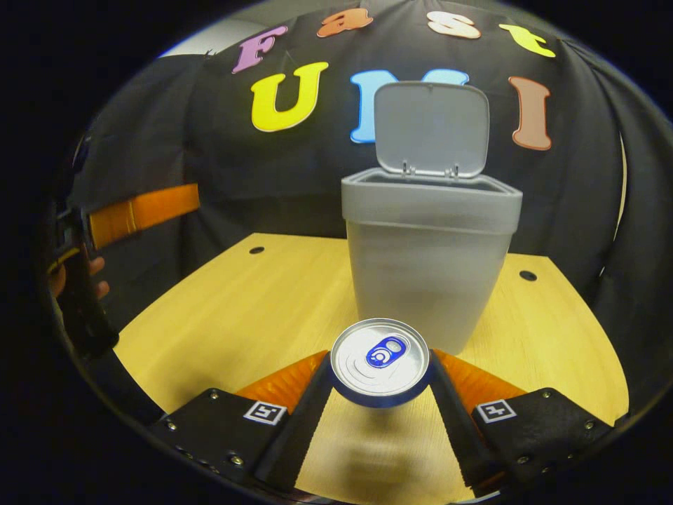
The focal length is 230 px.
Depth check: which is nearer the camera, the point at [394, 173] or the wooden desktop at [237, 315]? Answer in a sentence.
The point at [394, 173] is closest.
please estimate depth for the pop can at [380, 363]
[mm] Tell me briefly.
119 millimeters from the camera.
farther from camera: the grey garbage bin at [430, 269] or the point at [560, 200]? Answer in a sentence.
That's the point at [560, 200].
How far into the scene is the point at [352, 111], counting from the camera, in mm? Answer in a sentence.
That's 537 millimeters.
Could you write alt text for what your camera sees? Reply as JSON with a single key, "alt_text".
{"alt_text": "A gripper holds a drink can with a blue pull tab in front of an open grey bin, with colourful letters on a black cloth behind."}
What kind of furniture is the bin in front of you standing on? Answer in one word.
Table
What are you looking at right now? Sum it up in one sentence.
I see a drink can held between two gripper fingers in front of a grey bin with its lid up, with colourful letters spelling "Fast UMI" on the black backdrop.
